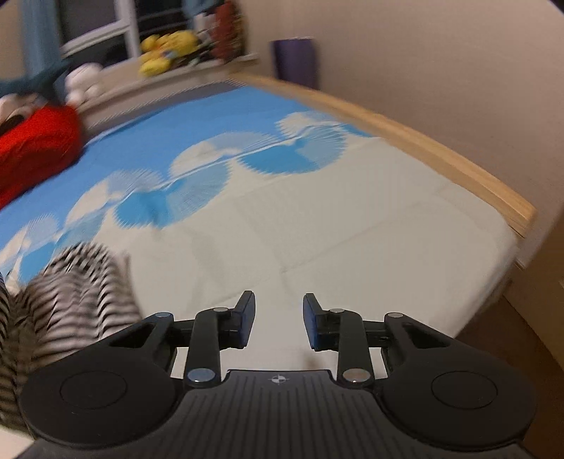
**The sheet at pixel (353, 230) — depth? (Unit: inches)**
15.5 inches

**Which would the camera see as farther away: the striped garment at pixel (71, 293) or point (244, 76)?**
point (244, 76)

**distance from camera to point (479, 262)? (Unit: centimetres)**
32.1 centimetres

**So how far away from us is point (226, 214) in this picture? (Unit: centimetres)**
44.4 centimetres

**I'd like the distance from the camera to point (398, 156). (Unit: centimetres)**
54.1 centimetres

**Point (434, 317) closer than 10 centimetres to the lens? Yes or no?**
no

